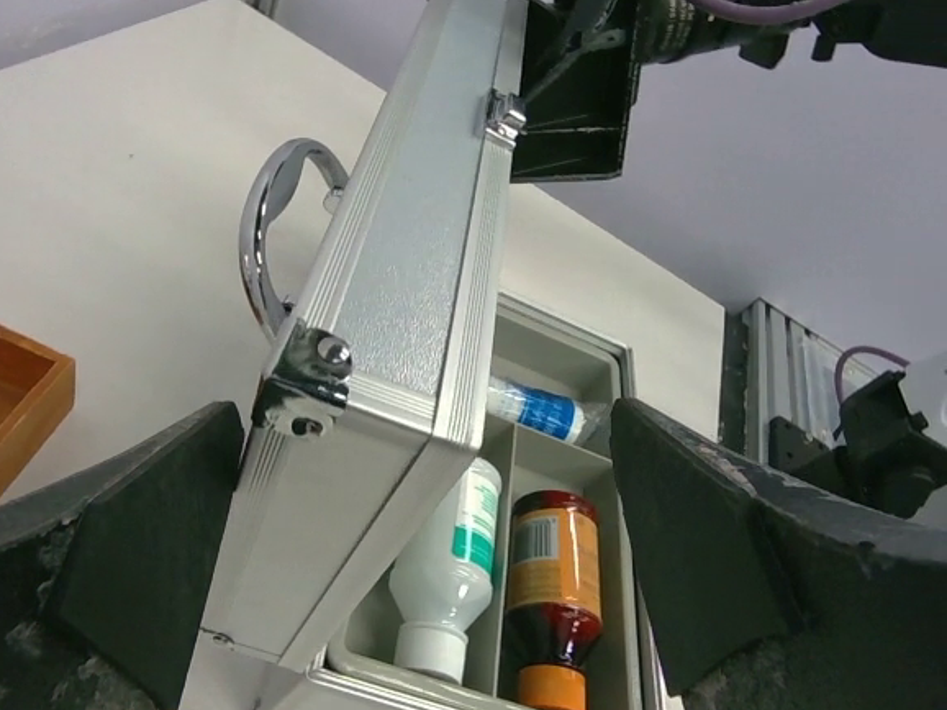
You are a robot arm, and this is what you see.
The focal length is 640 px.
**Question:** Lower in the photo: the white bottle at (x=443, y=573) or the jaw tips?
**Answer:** the white bottle at (x=443, y=573)

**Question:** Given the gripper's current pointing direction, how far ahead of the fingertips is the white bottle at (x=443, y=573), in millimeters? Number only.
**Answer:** 16

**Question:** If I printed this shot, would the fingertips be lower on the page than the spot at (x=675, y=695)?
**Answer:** no

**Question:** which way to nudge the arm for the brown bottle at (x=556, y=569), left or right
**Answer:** right

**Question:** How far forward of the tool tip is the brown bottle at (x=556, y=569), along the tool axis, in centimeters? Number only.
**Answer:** 2.5

